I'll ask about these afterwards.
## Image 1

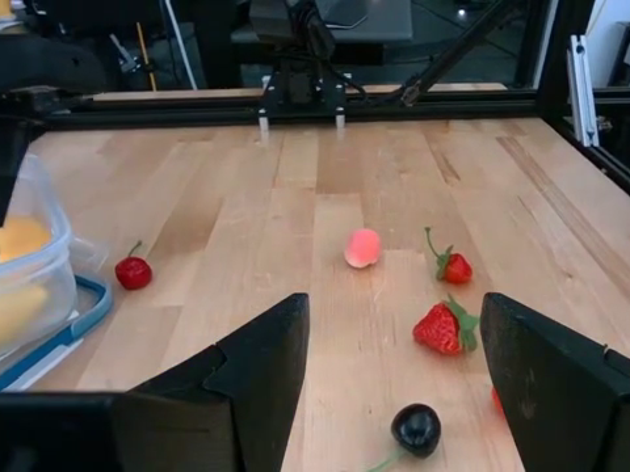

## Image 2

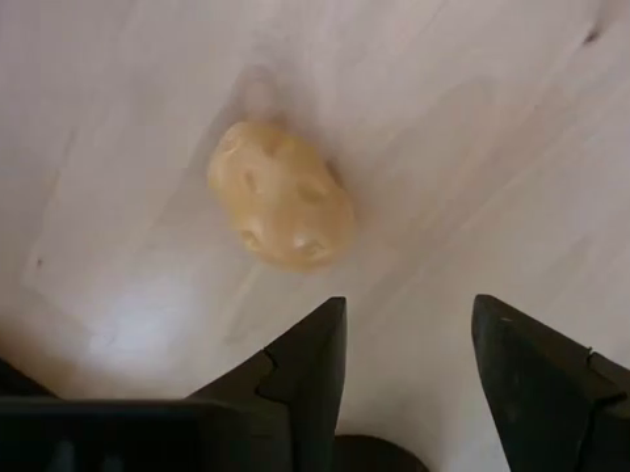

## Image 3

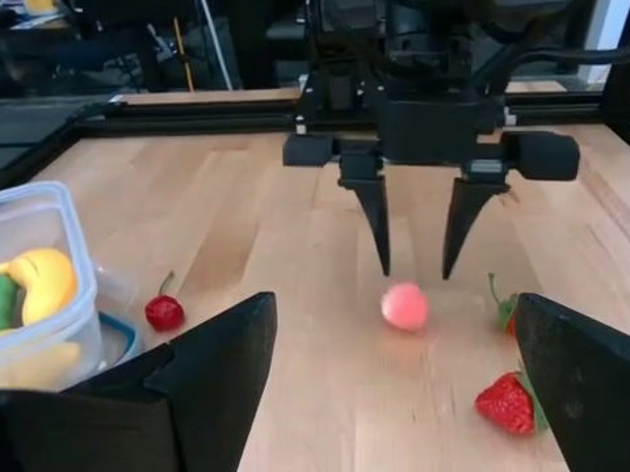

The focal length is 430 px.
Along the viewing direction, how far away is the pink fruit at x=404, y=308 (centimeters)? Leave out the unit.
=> 28
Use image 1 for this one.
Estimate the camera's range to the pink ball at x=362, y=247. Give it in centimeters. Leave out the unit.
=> 34
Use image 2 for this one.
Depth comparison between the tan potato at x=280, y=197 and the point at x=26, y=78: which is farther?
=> point at x=26, y=78
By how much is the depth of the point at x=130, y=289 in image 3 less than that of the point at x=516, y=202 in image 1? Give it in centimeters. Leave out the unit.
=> 6
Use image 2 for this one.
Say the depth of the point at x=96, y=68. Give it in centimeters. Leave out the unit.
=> 17
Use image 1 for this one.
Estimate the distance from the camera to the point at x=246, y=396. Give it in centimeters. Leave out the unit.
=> 7
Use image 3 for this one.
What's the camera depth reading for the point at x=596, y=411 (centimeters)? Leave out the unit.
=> 7
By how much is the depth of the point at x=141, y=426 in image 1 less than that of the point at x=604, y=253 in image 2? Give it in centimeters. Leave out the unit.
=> 11
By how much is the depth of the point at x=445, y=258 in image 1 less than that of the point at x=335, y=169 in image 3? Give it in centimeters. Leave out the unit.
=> 16
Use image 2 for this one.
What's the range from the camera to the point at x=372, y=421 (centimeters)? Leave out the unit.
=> 20
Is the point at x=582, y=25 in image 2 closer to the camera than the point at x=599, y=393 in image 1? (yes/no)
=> no
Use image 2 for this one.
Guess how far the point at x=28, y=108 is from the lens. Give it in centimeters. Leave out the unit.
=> 18
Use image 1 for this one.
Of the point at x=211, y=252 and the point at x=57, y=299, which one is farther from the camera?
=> point at x=211, y=252
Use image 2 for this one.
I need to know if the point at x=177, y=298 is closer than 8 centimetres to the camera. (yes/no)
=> no
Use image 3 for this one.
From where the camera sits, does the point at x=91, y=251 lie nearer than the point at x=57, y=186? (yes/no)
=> no
